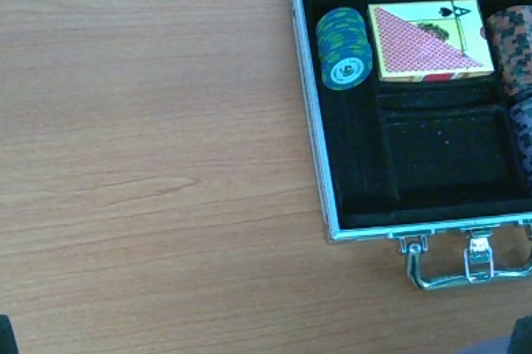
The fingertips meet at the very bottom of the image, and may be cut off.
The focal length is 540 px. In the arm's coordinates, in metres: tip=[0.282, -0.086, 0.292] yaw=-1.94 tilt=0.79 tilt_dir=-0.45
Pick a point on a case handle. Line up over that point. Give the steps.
Case handle: pixel (480, 269)
Spot straight below the gripper: (231, 352)
Offset right in the image ≈ 0.174 m
Offset up in the image ≈ 0.054 m
Image right, in the arm's axes = (cos(yaw), sin(yaw)) = (cos(-1.94), sin(-1.94)) = (-0.361, -0.933)
Image up, in the arm's axes = (-sin(yaw), cos(yaw)) = (0.933, -0.361)
Move = offset right × image right + offset up × image up = 0.174 × (-0.361, -0.933) + 0.054 × (0.933, -0.361) = (-0.012, -0.182) m
New position = tip + move = (0.282, -0.086) + (-0.012, -0.182) = (0.270, -0.268) m
Distance to move = √((-0.012)² + (-0.182)²) = 0.182 m
Lined up before the move (within 0.02 m)? 0.182 ≥ 0.02, so no
